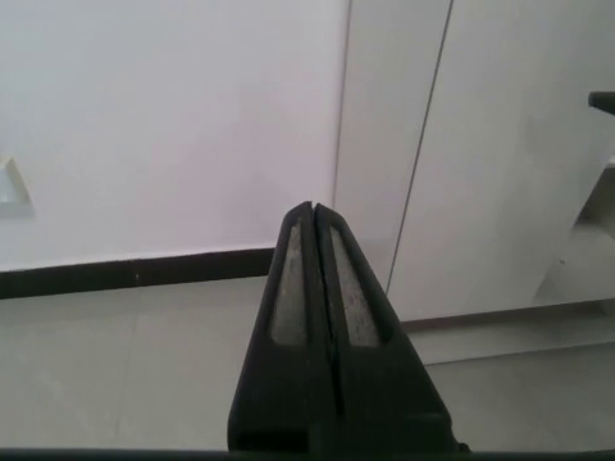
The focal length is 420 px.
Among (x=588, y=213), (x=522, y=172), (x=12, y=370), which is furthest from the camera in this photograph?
(x=588, y=213)

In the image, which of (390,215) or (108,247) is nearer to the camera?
(390,215)

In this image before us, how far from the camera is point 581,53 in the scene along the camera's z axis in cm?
35.7

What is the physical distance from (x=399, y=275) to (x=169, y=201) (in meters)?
0.346

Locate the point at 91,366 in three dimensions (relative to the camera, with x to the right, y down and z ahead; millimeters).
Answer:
(-314, 198, 578)

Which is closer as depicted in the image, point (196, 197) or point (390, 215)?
point (390, 215)

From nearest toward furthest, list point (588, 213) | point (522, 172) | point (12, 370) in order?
point (522, 172) < point (12, 370) < point (588, 213)

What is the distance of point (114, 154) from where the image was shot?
0.550 metres

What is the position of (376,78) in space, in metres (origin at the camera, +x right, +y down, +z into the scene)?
(0.072, -0.162, 0.451)

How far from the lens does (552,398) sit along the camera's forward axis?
612 mm

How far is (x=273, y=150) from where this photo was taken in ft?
1.956

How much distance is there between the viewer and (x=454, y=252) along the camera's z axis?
18.74 inches

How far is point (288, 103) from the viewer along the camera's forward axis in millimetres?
562

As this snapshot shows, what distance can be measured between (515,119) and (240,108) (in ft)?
1.079

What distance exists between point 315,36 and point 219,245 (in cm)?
33.9

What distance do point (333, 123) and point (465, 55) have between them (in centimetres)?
27.2

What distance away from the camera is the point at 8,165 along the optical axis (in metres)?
0.514

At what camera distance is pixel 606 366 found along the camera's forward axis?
0.663m

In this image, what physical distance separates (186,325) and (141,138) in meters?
0.289

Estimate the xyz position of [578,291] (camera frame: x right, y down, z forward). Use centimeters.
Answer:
(38.0, 8.6, 60.8)

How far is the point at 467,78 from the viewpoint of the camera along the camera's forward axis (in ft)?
1.137

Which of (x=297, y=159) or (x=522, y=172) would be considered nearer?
(x=522, y=172)

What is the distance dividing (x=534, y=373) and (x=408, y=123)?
472mm
